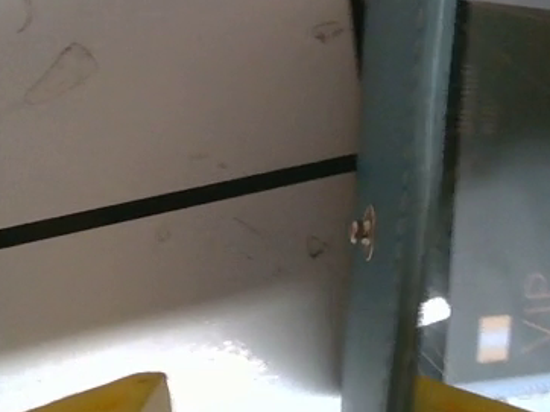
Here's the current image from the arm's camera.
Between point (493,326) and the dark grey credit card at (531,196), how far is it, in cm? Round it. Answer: About 3 centimeters
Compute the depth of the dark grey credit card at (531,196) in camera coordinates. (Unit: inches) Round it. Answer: About 6 inches
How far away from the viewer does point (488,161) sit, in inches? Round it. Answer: About 5 inches
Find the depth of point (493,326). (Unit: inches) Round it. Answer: About 6 inches
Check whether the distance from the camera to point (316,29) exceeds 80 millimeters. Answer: Yes
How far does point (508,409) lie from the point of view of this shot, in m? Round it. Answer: About 0.08 meters
